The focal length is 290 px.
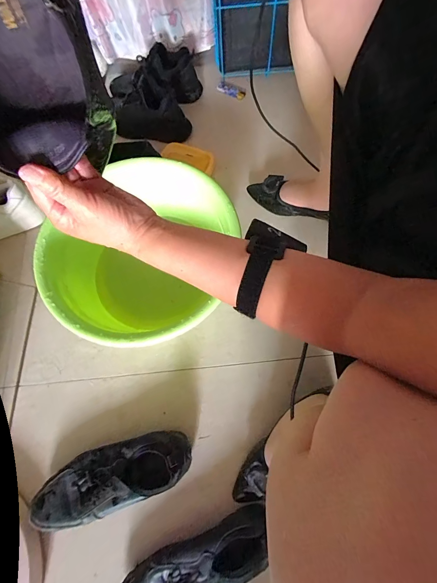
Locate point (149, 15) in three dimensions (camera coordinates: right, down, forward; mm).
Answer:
(-176, -703, 738)

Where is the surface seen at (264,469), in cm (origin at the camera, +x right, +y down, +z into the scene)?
(7.2, 27.7, 45.1)

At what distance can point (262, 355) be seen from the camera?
22.46 inches

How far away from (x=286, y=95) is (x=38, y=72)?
30.33 inches

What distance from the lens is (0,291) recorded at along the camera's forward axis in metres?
0.639

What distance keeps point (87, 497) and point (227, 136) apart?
0.912 m

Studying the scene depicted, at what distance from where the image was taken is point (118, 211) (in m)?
0.265

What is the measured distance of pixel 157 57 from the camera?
2.339 feet

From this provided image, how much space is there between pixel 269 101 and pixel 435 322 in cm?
84.7

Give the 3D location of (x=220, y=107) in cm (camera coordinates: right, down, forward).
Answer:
(0.6, -52.9, 83.3)

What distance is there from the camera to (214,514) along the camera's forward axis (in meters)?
0.473

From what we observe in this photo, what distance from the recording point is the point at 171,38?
791 millimetres

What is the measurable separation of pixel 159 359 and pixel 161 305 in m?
0.109

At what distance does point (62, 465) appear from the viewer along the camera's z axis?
1.669ft

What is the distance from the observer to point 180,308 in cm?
59.1

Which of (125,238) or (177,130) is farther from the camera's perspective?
(177,130)

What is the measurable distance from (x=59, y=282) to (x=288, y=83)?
0.786m

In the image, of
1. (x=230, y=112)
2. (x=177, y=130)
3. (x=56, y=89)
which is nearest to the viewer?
(x=56, y=89)

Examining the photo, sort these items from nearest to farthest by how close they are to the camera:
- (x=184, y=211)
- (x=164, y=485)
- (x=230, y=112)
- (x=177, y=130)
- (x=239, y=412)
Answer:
(x=164, y=485) < (x=239, y=412) < (x=184, y=211) < (x=177, y=130) < (x=230, y=112)

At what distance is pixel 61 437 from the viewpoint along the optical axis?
0.530m

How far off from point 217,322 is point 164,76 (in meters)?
0.643

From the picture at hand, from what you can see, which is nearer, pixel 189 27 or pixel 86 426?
pixel 86 426
